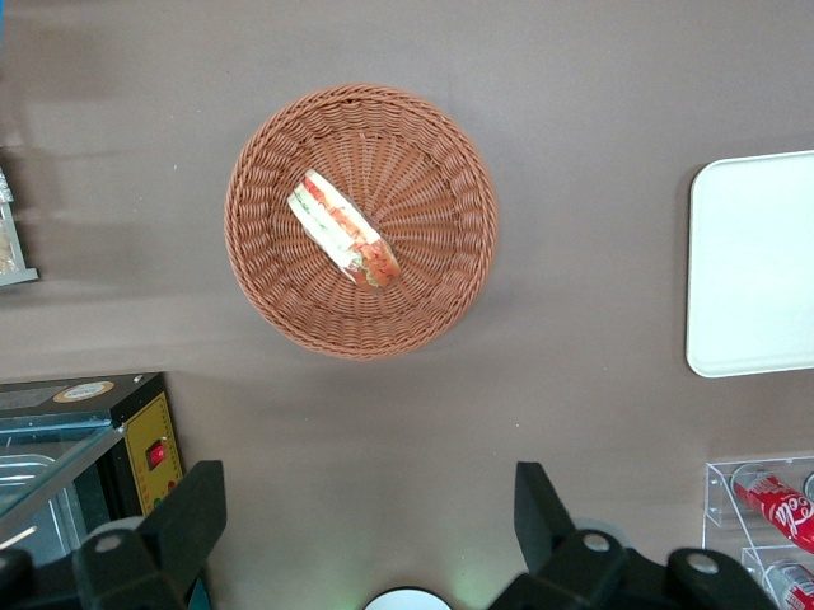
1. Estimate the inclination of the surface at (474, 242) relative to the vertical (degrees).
37
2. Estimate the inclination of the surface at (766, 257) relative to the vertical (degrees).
90
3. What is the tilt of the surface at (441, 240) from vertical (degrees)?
78
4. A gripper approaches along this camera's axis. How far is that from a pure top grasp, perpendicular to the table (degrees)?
12
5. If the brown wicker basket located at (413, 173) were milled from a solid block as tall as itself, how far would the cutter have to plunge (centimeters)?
5.0
